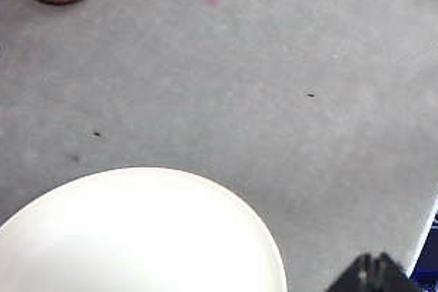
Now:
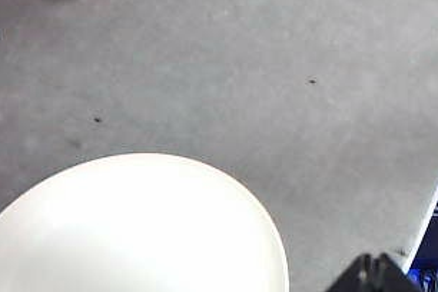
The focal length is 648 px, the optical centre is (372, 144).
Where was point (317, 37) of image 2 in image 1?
[315, 51]
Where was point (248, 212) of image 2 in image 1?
[247, 225]
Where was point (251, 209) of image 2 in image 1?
[249, 222]
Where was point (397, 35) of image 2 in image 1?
[395, 48]
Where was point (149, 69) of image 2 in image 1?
[149, 82]
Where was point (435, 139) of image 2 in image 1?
[433, 152]
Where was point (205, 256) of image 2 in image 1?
[204, 269]
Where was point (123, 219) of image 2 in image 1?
[122, 232]
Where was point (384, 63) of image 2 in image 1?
[382, 76]
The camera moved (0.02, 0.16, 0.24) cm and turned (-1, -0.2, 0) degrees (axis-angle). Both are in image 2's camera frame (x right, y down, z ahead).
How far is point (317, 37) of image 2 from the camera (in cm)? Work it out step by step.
In image 1: (315, 51)
Lens distortion: small
With the camera's turn undone = (315, 51) rotated by (1, 0.2, 0) degrees = (317, 39)
Parallax in y = 39 - 37 = 2 px, too small to triangulate
Depth ~ 55.3 cm
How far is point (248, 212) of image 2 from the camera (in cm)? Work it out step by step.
In image 1: (247, 225)
Lens distortion: small
With the camera's turn undone = (247, 225) rotated by (1, 0.2, 0) degrees = (250, 213)
Parallax in x = 250 - 248 = 2 px, too small to triangulate
Depth ~ 45.5 cm
